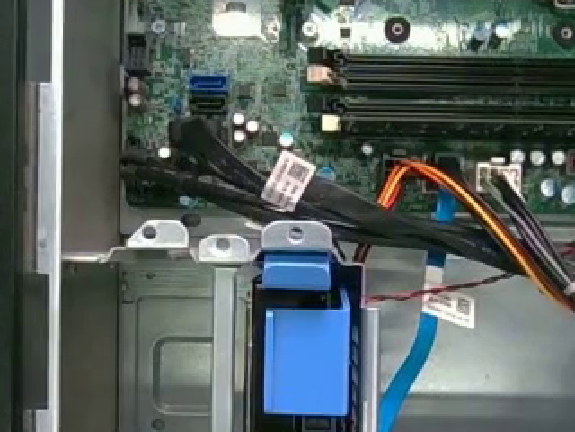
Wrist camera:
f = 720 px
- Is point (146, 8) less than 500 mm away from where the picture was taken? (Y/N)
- Y.
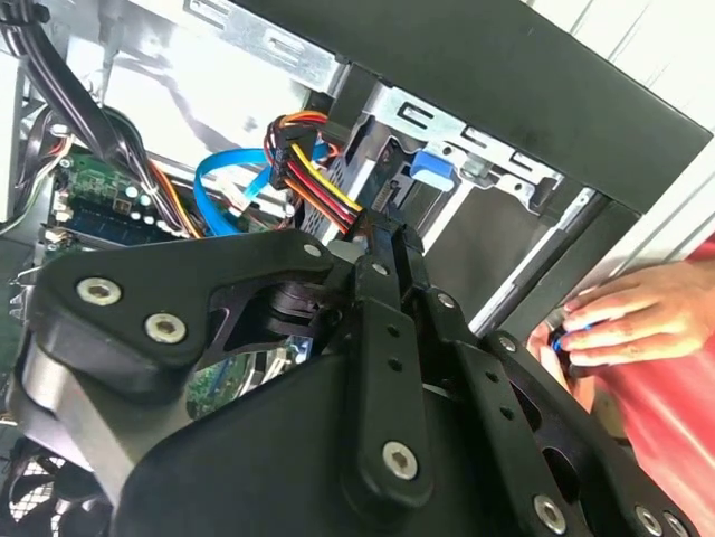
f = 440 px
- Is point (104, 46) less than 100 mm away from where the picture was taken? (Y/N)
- N.
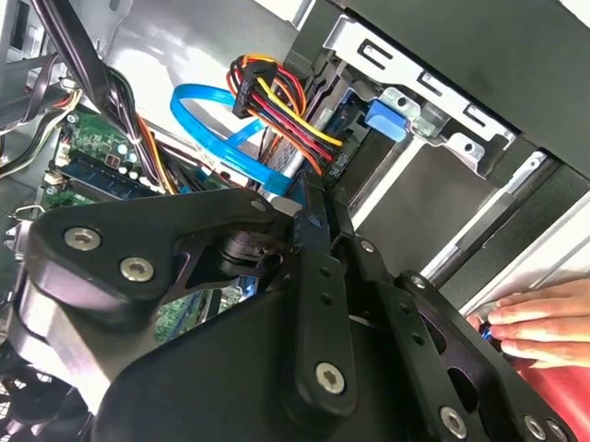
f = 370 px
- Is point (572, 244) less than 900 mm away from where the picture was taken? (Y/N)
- Y.
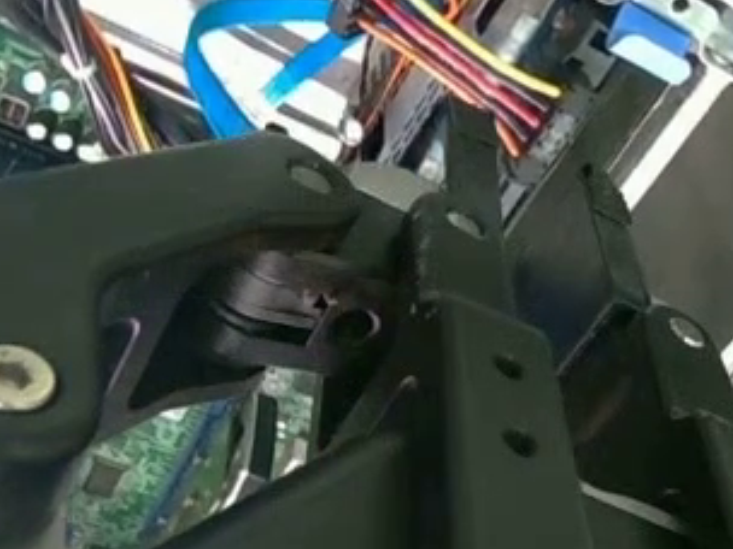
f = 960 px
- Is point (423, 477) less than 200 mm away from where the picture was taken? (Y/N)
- Y.
